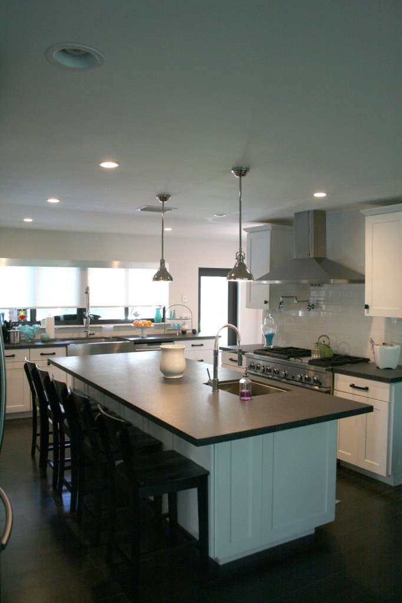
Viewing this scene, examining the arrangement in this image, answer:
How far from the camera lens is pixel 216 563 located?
2.56 m

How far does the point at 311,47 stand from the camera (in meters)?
1.62

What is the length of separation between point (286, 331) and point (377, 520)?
9.37 ft

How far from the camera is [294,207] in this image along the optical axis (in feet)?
15.8

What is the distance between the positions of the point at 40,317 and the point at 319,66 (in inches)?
222

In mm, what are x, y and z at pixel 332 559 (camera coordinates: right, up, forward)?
(767, -1502, 2760)

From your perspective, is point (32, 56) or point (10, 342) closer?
point (32, 56)

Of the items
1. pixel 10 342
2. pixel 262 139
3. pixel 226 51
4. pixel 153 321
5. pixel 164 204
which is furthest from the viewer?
pixel 153 321

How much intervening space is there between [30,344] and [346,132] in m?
4.59

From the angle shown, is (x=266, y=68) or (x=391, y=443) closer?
(x=266, y=68)

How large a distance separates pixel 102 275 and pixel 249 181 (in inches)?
151

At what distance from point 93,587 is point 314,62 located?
2656 mm

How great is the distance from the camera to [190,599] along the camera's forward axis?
238cm

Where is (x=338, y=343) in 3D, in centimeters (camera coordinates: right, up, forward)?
(149, -46, 514)

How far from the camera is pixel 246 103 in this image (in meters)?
2.12

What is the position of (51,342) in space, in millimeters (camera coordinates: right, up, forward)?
(-1897, -520, 6016)

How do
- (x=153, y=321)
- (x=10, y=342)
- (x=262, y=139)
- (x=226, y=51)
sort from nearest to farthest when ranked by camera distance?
(x=226, y=51), (x=262, y=139), (x=10, y=342), (x=153, y=321)

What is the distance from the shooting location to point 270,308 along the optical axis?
19.5 feet

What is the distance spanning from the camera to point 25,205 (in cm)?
462

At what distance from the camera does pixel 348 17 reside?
144 centimetres

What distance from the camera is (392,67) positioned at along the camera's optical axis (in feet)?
5.79

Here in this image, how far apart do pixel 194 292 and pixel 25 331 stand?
2749 millimetres
